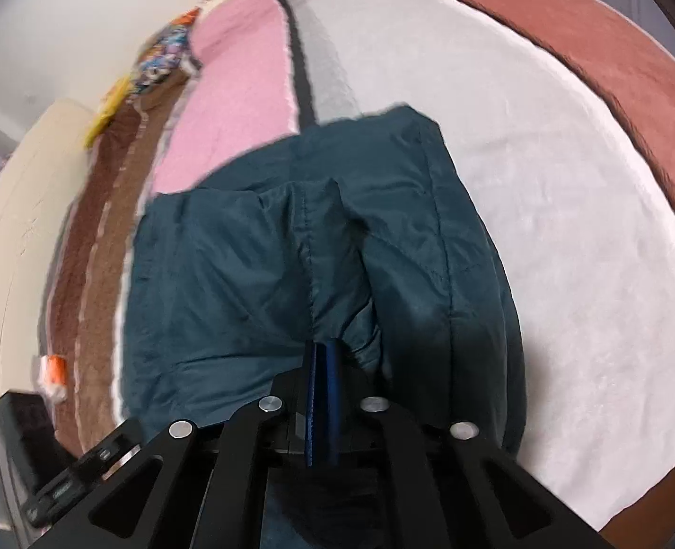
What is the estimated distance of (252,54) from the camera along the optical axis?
0.494 m

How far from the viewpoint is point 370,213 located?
0.513 ft

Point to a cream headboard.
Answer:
(10, 261)

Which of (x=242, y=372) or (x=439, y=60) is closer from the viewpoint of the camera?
(x=242, y=372)

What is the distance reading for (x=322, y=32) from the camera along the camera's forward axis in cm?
37.1

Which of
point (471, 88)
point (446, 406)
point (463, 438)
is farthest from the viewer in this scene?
point (471, 88)

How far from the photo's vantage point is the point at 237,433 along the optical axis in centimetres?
6.1

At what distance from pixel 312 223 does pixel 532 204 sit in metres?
0.156

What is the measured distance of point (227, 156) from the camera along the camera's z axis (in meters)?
0.330

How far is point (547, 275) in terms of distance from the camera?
15.4cm

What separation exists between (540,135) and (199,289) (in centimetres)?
26.6

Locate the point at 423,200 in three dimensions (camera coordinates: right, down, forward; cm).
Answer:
(4.7, -4.0, 15.0)

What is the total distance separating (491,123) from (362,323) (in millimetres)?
203

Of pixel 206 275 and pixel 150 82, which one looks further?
pixel 150 82

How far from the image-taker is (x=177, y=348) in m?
0.146

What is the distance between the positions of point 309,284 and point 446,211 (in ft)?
0.268

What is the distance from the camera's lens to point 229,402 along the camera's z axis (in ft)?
0.411

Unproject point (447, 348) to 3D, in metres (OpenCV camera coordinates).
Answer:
(0.048, 0.032, 0.117)
